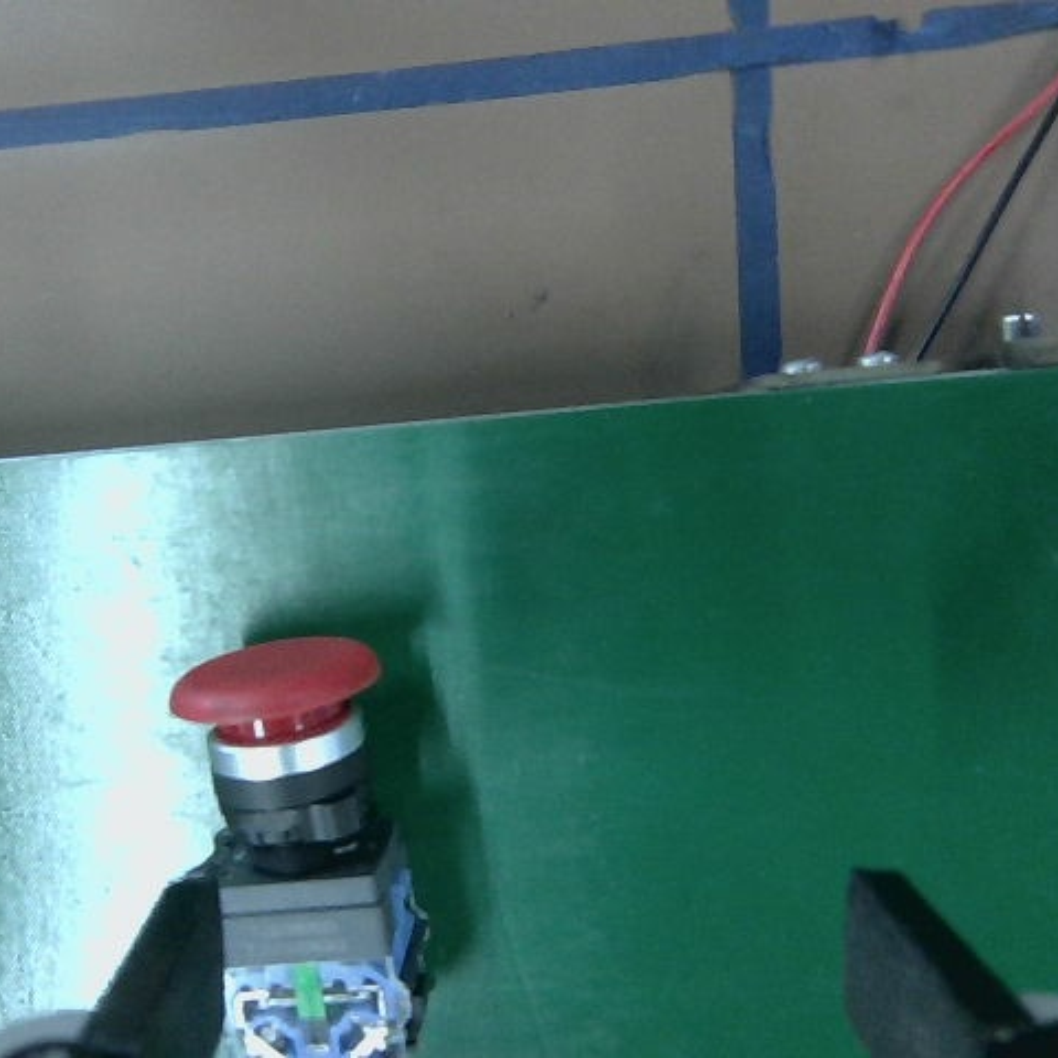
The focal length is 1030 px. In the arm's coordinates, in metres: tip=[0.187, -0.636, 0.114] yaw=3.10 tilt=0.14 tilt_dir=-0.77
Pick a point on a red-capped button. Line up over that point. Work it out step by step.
Red-capped button: at (287, 688)
Where the gripper would land: (536, 807)
Error right in the image ≈ -0.044 m
Error up in the image ≈ 0.029 m
Image right, in the arm's axes = (cos(yaw), sin(yaw)) = (cos(3.10), sin(3.10)) = (-0.999, 0.042)
Image up, in the arm's axes = (-sin(yaw), cos(yaw)) = (-0.042, -0.999)
Move = error right · image right + error up · image up = -0.044 · (-0.999, 0.042) + 0.029 · (-0.042, -0.999) = (0.043, -0.031) m
New position = tip + move = (0.187, -0.636) + (0.043, -0.031) = (0.230, -0.667) m
Distance to move = √(0.043² + (-0.031)²) = 0.053 m
Lined up before the move (within 0.02 m)? 0.053 ≥ 0.02, so no
